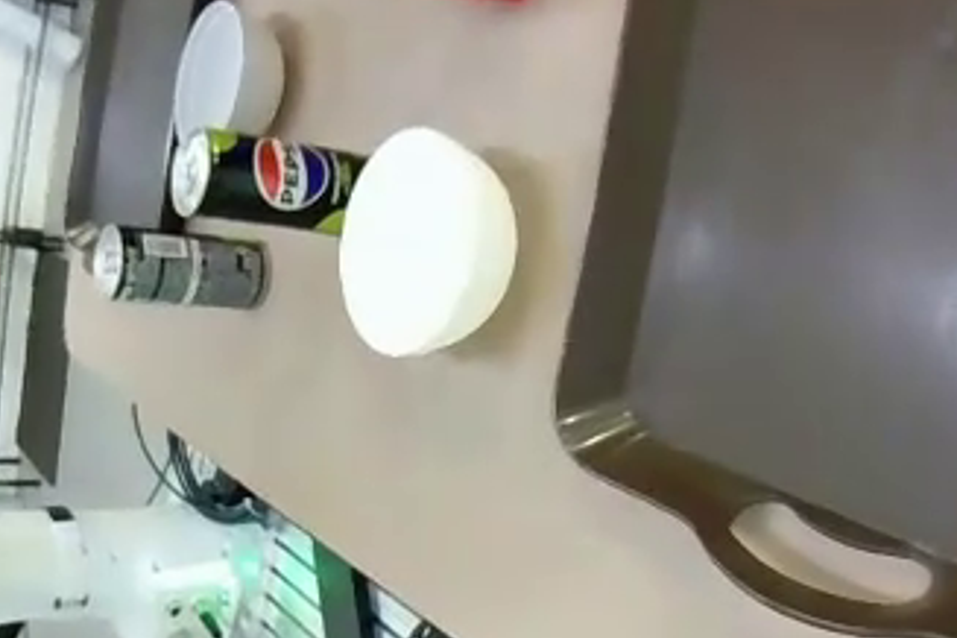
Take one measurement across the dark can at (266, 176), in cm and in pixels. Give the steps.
Real span ≈ 4.7 cm
Edge pixels: (261, 221), (271, 140)
Span in the image = √((271 − 261)² + (221 − 140)²) = 82 px
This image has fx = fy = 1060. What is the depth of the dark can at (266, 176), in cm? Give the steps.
Depth = focal length × real span ÷ span in the image = 1060 × 4.7 ÷ 82 = 60.8 cm
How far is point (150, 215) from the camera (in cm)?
92.1
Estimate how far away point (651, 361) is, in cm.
44.2
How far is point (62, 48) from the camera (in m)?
4.024
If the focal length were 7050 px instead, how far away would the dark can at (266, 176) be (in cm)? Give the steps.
Depth = focal length × real span ÷ span in the image = 7050 × 4.7 ÷ 82 = 404.1 cm
